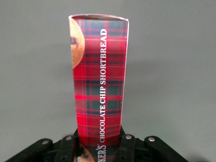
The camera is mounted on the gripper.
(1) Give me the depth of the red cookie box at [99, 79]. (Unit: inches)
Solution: about 4.2 in
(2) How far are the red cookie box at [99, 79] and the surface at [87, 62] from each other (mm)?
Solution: about 17 mm
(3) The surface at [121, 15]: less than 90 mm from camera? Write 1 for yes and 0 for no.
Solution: 0
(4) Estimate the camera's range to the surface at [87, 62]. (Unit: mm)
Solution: about 101 mm
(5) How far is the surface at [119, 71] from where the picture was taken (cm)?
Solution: about 10.5 cm
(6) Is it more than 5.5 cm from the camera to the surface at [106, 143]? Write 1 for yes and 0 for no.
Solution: 1
